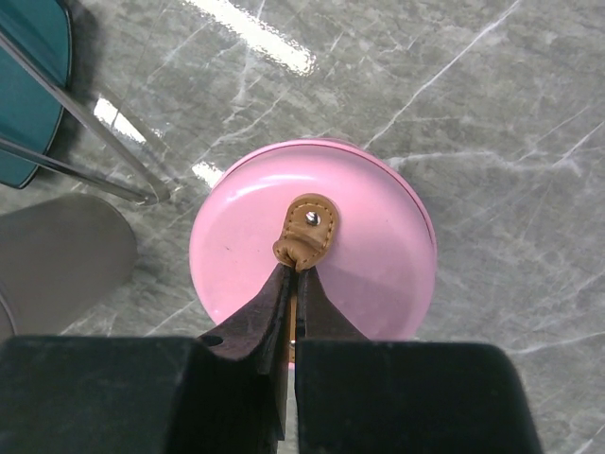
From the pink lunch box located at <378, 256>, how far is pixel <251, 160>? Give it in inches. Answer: about 2.5 in
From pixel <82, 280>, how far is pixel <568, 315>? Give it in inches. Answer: about 16.6 in
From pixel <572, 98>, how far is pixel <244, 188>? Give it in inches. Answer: about 11.0 in
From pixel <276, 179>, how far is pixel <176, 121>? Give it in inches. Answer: about 8.9 in
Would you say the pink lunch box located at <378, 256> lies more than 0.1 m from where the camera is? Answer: yes
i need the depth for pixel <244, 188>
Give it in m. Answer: about 0.142 m
